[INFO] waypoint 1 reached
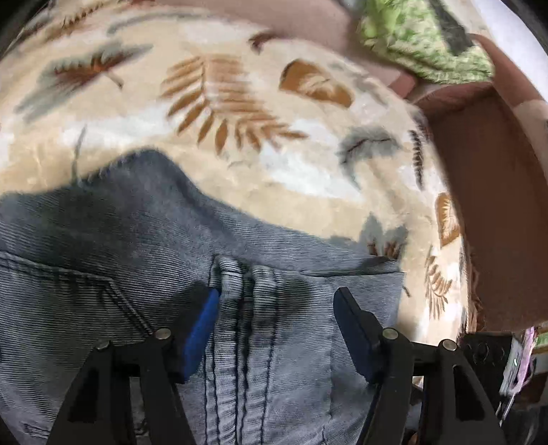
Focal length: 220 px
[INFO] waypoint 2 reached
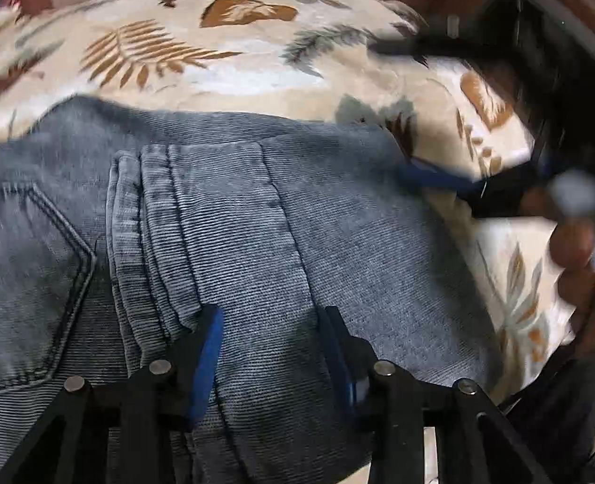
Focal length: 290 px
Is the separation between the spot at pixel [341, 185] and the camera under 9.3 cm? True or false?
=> False
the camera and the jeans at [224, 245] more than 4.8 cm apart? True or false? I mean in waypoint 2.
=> True
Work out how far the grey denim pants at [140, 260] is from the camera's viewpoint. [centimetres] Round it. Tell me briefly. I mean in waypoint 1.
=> Roughly 10 cm from the viewpoint.
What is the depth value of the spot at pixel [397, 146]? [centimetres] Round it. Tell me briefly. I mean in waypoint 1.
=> Around 32 cm.
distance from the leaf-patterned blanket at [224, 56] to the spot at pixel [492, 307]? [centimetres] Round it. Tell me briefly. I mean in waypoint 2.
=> Around 30 cm, point to point.
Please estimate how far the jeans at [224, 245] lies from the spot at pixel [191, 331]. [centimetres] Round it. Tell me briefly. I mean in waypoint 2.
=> That's roughly 4 cm.
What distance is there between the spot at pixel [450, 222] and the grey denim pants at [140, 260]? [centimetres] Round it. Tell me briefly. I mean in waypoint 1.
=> approx 52 cm
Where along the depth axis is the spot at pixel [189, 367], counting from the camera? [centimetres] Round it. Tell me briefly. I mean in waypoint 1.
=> 6 cm or so.
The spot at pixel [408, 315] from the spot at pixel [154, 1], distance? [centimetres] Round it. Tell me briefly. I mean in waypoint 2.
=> Best guess: 46 cm.
